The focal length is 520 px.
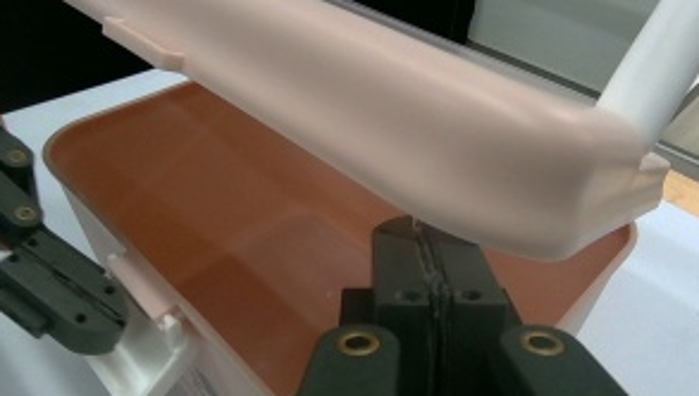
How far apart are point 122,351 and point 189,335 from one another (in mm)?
32

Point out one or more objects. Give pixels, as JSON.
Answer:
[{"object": "lid", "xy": [347, 96]}]

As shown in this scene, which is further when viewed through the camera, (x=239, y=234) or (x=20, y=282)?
(x=239, y=234)

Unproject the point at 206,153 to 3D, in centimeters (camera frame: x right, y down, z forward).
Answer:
(-8.1, -2.5, 30.3)

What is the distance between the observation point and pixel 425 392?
0.077 meters

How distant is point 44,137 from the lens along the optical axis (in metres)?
0.457

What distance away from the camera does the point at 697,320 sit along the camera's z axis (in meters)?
0.314

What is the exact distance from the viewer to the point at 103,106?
0.495m

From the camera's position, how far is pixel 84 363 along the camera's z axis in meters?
0.292

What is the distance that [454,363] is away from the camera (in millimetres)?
76

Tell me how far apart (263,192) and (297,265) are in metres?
0.055

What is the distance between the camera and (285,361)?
292mm

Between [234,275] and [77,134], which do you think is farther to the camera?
[234,275]

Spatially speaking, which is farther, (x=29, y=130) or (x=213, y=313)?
(x=29, y=130)

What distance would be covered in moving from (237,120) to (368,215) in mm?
110

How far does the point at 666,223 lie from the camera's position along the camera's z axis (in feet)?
1.259

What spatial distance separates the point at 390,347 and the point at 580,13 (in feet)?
5.857

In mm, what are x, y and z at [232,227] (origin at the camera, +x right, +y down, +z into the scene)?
(-77, 20, 348)
